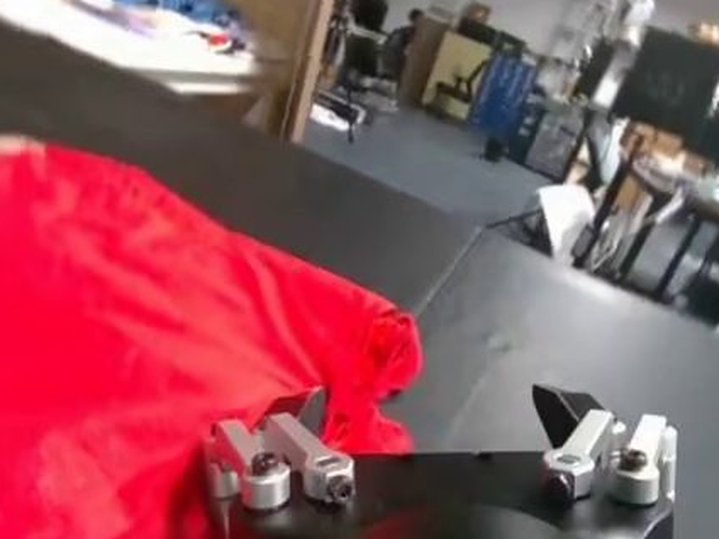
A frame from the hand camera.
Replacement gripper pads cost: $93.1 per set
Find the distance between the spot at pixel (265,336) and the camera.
0.239 m

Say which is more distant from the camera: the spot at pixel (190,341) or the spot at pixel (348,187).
the spot at pixel (348,187)

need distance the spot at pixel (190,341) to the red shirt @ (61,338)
0.043 m

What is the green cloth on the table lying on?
The cloth is actually red, and it is lying on a black tabletop.

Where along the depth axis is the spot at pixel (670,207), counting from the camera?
1.852 m

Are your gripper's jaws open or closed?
The gripper's jaws are open, with a wide gap between them.

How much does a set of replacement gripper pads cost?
$93.1 per set

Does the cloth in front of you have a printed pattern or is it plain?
Plain, with some wrinkles

